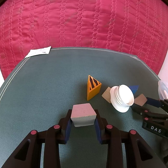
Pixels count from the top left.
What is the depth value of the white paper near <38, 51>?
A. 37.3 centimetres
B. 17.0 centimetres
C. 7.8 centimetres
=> A.
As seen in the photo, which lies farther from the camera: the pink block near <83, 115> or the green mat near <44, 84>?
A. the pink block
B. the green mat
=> B.
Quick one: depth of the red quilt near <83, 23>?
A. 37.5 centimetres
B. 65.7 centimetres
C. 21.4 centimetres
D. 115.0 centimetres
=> A.
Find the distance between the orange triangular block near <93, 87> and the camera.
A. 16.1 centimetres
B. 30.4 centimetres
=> A.
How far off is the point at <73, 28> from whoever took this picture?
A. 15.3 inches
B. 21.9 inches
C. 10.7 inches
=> A.
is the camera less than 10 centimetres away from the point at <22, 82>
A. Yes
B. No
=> B.
